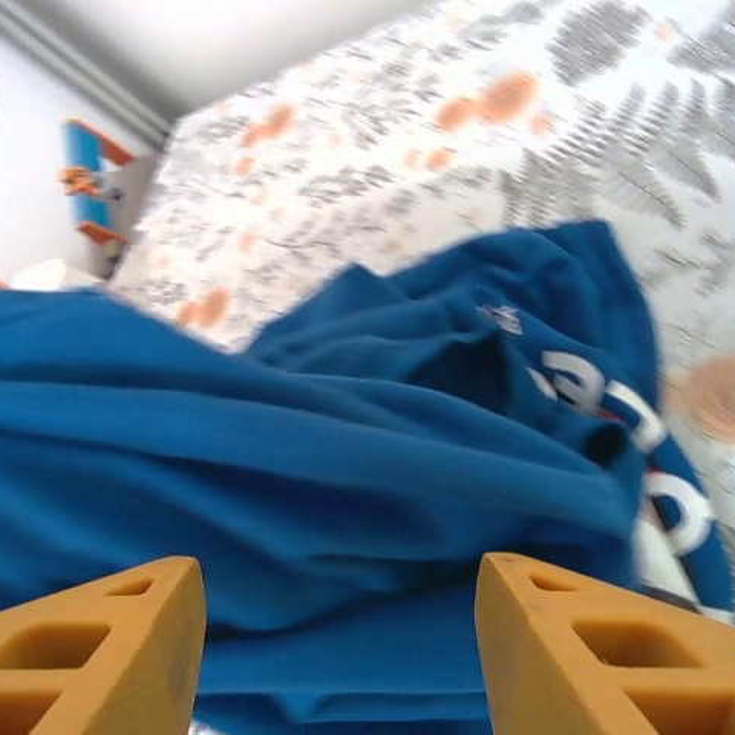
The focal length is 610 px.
I need the approach-axis distance from the fingertips to the cloth at [307, 461]. Report lengths in cm. -> 3.1 cm
which direction should the robot hand go, and how much, to face the cloth at [307, 461] straight on
Report lengths in cm. -> left by 0.7 cm, up by 0.2 cm
